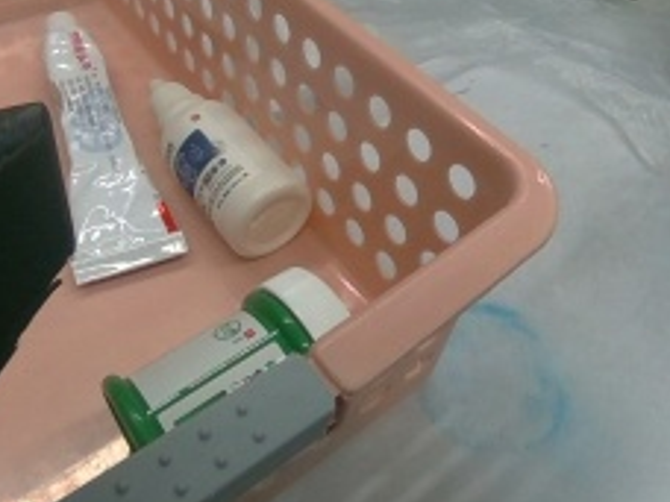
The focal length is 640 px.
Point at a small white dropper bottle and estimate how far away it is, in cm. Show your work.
Position in the image: (224, 171)
Endpoints: (189, 194), (253, 129)
Span in pixels = √((253 - 189)² + (194 - 129)²) = 91 px
Physical span ≈ 2.9 cm
Distance from the camera = focal length × physical span / span in pixels = 640 × 2.9 / 91 = 20.4 cm
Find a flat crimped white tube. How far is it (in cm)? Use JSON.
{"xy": [98, 151], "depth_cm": 21.8}
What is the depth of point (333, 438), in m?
0.164
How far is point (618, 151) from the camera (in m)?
0.268
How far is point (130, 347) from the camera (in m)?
0.186
